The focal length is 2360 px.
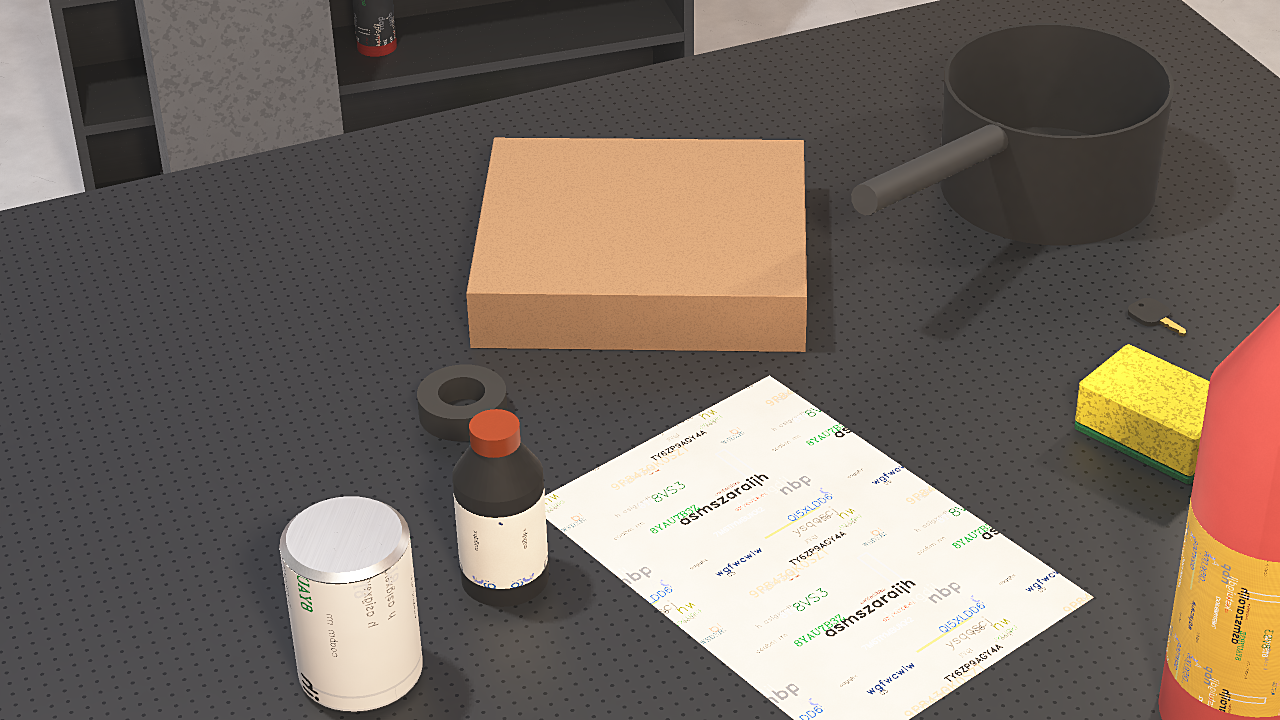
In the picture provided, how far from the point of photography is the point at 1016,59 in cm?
184.6

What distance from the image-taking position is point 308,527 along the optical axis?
4.429 feet

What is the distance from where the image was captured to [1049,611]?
144.2 cm

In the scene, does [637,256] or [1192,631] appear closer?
[1192,631]

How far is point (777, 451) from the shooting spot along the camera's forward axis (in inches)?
61.82

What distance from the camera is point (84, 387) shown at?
1640 mm

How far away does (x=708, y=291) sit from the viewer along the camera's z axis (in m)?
1.63

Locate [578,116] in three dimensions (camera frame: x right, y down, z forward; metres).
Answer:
(-0.050, -0.198, 1.918)

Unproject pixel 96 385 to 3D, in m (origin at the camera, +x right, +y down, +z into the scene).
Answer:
(-0.378, 0.018, 1.642)

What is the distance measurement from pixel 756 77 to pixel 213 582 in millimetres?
712

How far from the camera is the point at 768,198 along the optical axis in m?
1.73

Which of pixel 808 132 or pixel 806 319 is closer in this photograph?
pixel 806 319

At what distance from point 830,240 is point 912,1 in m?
1.94

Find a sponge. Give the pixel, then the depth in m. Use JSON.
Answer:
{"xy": [1145, 410], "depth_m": 1.534}

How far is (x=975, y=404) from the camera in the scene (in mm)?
1607

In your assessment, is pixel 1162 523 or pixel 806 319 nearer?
pixel 1162 523

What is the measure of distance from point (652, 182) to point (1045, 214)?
0.954ft

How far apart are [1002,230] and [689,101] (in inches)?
12.12
